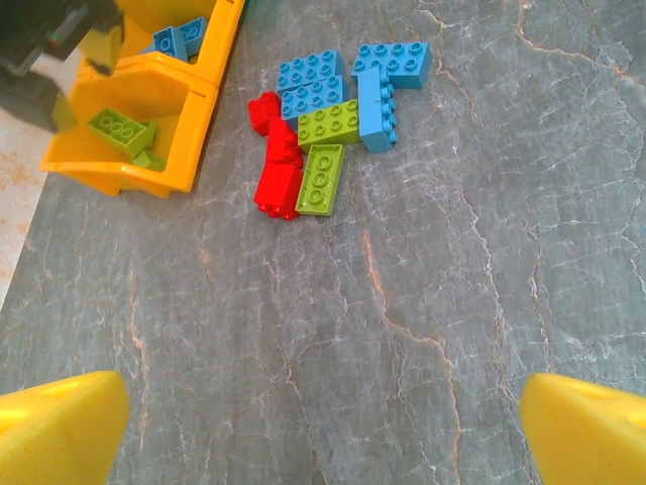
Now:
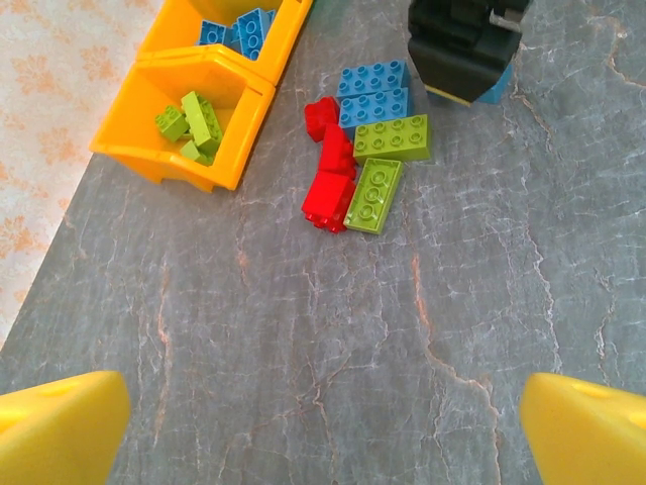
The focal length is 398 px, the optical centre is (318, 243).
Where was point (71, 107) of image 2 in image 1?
[18, 130]
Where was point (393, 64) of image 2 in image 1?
[325, 53]
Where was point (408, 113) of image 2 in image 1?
[344, 99]
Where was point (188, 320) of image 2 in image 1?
[160, 324]
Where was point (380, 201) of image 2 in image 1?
[327, 184]
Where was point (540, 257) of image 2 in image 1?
[476, 217]
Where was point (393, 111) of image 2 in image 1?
[329, 98]
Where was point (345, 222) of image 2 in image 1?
[297, 208]
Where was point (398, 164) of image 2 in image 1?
[339, 147]
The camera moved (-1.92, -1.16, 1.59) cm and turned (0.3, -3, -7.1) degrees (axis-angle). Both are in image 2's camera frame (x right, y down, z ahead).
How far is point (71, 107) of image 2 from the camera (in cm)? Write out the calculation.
In image 1: (18, 130)
Lens distortion: small
Without the rotation = (18, 130) rotated by (-0.3, 3, 7.1) degrees = (65, 103)
Disparity in x = 65 - 71 = -6 px, too small to triangulate
Estimated depth ≈ 57.7 cm
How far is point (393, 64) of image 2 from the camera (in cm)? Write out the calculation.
In image 1: (325, 53)
Lens distortion: small
Without the rotation = (325, 53) rotated by (-0.3, 3, 7.1) degrees = (369, 58)
Disparity in x = 369 - 393 = -24 px
Pixels from centre = 369 - 318 = 51 px
Depth = (focal length × move right - pixels from centre × move ahead) / disparity = (398 × (-1.92) - 51 × 1.59) / (-24) = (-764.16 - 81.09) / (-24) = -845.25 / (-24) = 35.2 cm
